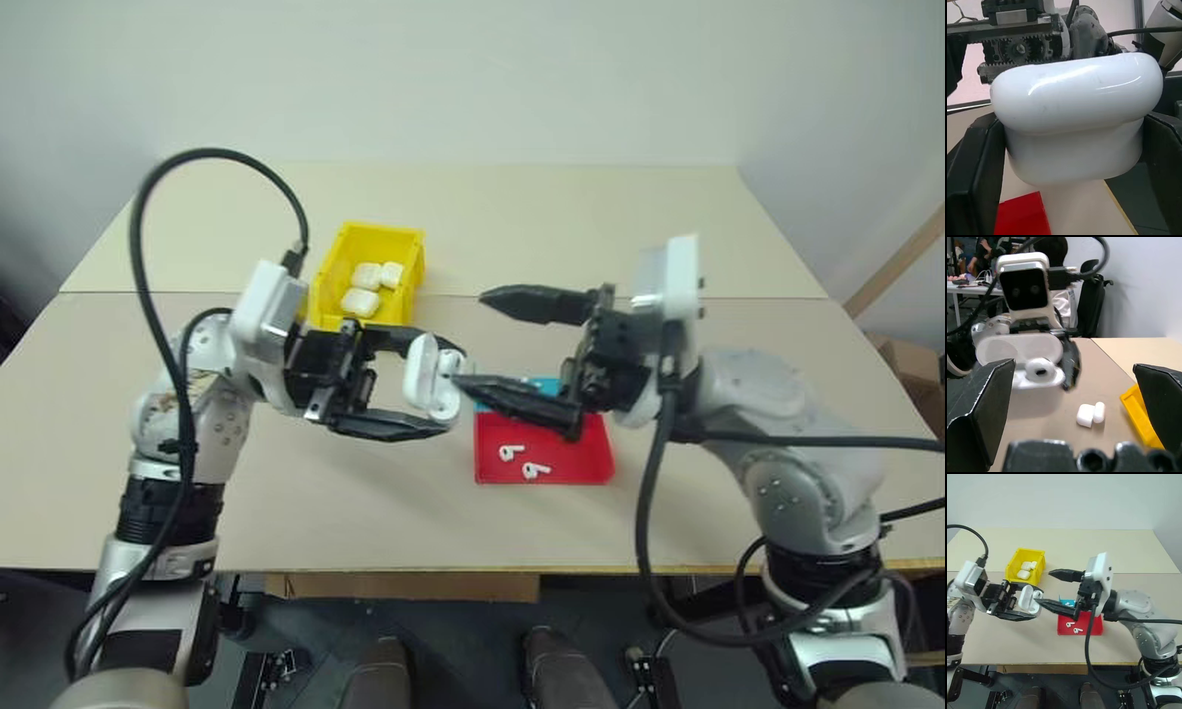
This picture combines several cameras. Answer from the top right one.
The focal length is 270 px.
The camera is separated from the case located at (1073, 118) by 0.078 m.
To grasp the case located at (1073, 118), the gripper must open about 0.047 m.
